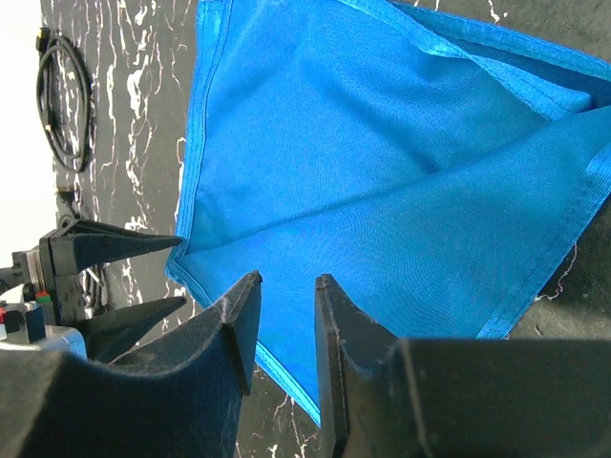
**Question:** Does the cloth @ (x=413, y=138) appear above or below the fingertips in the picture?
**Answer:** The cloth @ (x=413, y=138) appears above the fingertips in the picture.

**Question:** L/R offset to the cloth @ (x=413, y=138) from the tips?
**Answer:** From here, 58mm to the right.

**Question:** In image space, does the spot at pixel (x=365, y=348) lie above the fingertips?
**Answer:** No.

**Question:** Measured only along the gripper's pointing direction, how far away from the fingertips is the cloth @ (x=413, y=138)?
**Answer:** About 73mm.

